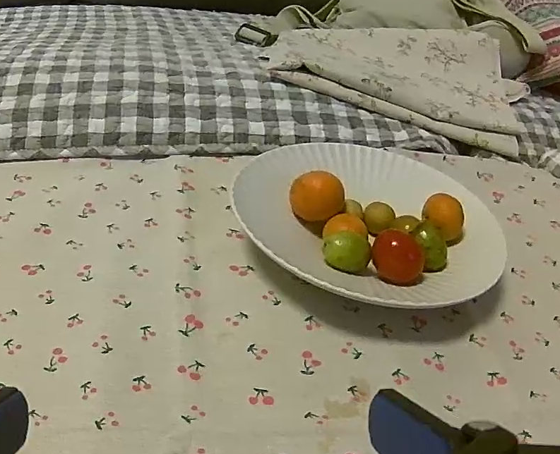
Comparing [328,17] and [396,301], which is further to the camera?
[328,17]

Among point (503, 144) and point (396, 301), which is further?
point (503, 144)

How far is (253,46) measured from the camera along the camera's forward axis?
71.2 centimetres

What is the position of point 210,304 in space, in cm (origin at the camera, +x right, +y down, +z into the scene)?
(-4.6, 5.1, 34.3)

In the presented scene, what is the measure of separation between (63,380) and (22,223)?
0.557 feet

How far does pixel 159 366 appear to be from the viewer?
0.953 feet

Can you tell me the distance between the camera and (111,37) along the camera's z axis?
0.65 m

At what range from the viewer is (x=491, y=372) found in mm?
318

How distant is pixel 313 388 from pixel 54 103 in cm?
37.3

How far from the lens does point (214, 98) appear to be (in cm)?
52.4

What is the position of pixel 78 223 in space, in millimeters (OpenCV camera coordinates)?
(-159, -5, 397)

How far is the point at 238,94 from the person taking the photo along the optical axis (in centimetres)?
53.5

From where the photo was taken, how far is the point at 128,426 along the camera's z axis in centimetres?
25.3

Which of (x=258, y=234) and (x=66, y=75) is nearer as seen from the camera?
(x=258, y=234)

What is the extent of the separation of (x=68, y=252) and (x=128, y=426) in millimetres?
164

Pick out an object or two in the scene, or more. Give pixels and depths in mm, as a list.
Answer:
- grey checked blanket [64, 92]: 486 mm
- white ribbed plate [474, 283]: 343 mm
- cherry-print cloth [64, 290]: 334 mm

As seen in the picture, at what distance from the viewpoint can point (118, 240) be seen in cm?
38.2

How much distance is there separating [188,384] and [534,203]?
39.1cm
